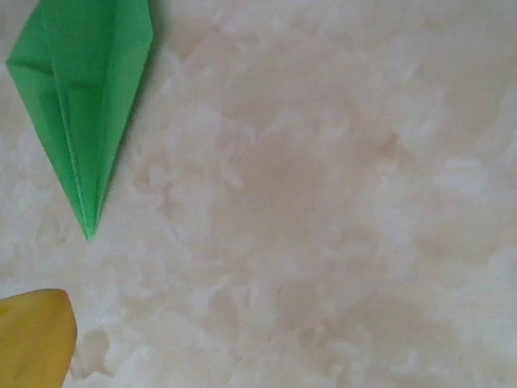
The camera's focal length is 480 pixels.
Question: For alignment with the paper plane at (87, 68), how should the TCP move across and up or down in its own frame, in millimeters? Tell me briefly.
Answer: Go 140 millimeters left and 22 millimeters down.

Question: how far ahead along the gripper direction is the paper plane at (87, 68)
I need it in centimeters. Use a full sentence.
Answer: For the fingertips to be even with the paper plane at (87, 68), the arm must advance 22.7 centimeters.

